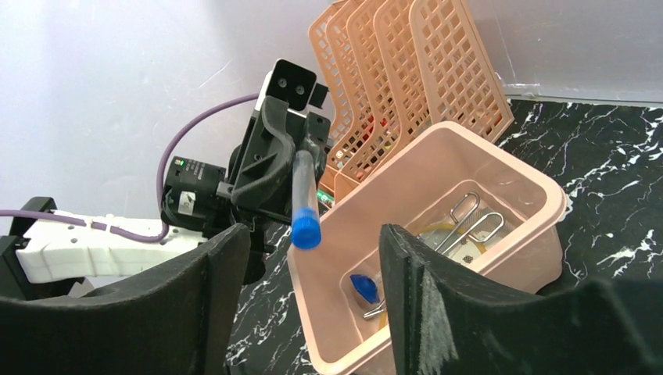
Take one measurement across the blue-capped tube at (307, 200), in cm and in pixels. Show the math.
Actual size ≈ 1.2 cm
Endpoints: (292, 200), (317, 200)
Size in pixels = 317 − 292 = 25 px
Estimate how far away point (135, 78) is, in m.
0.687
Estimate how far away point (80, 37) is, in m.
0.629
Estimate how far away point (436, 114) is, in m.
0.491
